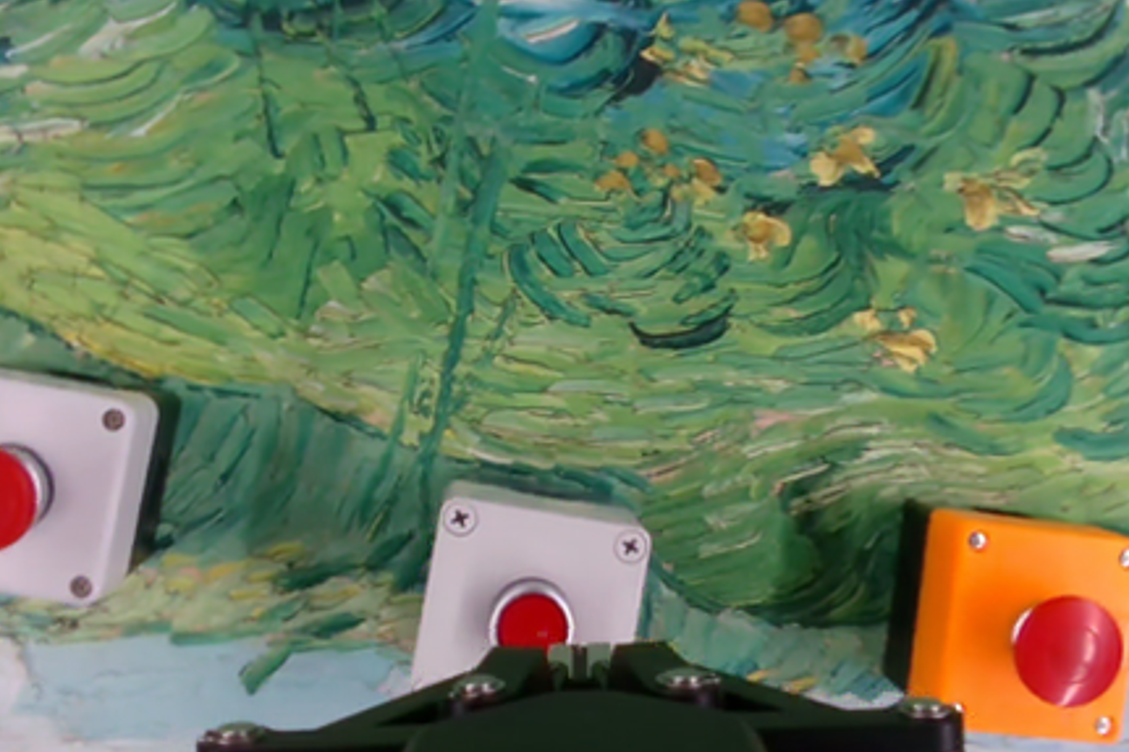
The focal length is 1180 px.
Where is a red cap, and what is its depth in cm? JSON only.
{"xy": [1070, 648], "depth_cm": 42.0}
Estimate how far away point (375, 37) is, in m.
0.475
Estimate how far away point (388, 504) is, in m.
0.481
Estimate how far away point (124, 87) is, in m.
0.467
